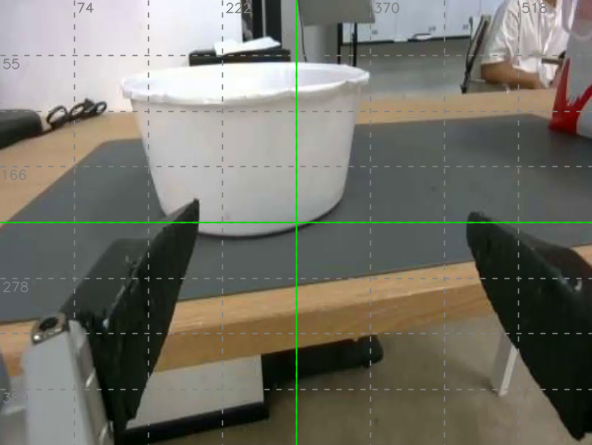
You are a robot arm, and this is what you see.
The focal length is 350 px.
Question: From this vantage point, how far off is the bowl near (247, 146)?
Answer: approx. 272 mm

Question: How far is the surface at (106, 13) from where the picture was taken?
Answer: approx. 750 mm

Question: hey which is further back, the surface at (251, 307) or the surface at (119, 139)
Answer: the surface at (119, 139)

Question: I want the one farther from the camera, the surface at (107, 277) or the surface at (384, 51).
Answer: the surface at (384, 51)

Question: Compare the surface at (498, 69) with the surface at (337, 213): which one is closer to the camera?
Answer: the surface at (337, 213)

